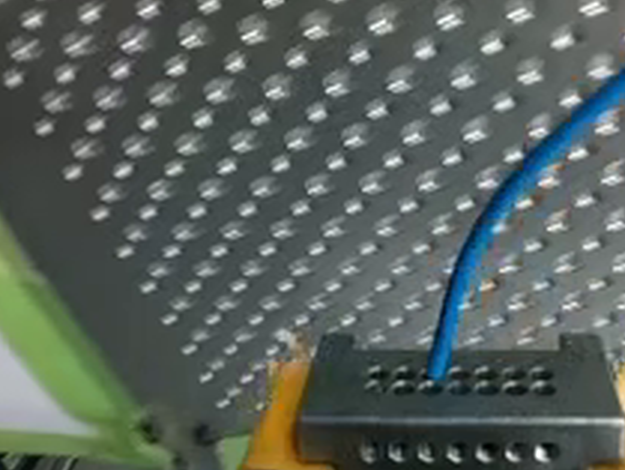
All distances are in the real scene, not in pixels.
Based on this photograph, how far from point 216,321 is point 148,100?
113 mm

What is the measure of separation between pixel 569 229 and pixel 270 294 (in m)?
0.125

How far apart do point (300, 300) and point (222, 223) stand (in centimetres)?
4.6

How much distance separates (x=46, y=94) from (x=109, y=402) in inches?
7.44

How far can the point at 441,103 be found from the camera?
0.903 ft

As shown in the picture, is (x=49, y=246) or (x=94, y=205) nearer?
(x=94, y=205)

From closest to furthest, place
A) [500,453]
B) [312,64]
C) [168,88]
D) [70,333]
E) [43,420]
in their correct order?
[500,453] < [312,64] < [168,88] < [70,333] < [43,420]

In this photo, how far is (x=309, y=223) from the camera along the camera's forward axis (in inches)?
12.82

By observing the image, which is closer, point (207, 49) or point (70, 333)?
point (207, 49)

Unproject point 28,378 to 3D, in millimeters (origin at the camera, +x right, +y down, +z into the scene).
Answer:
(-136, 70, 460)

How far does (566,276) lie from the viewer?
12.16 inches

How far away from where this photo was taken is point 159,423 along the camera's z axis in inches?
18.00

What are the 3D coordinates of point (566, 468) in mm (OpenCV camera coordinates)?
(32, 29, 109)

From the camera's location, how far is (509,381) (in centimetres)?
11.5

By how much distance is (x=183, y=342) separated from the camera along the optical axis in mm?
400

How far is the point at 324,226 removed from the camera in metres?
0.325

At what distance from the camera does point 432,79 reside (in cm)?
26.7

